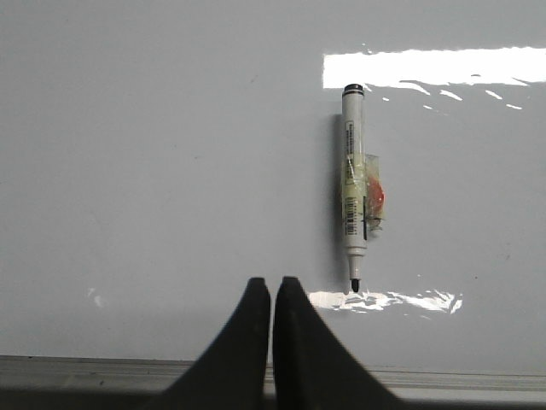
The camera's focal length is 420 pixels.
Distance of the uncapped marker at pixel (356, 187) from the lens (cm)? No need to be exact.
27 centimeters.
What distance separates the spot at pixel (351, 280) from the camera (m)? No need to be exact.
0.27 meters.
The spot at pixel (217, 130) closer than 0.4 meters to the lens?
Yes.
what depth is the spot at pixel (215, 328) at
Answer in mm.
266 millimeters.
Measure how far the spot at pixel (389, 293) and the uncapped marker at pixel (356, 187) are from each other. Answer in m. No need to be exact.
0.07 meters.
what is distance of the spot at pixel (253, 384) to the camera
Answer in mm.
67 millimeters.
